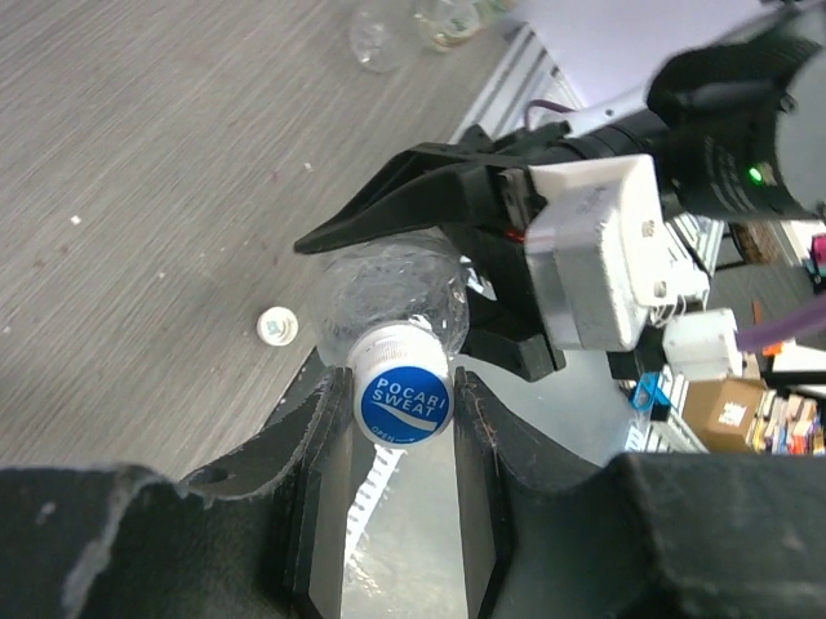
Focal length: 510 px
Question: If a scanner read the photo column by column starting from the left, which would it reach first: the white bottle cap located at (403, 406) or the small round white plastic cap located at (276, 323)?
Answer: the small round white plastic cap

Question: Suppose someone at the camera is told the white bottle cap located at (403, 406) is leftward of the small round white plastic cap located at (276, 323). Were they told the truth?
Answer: no

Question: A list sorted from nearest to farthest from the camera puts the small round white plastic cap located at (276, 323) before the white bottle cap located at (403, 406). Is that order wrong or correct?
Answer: wrong

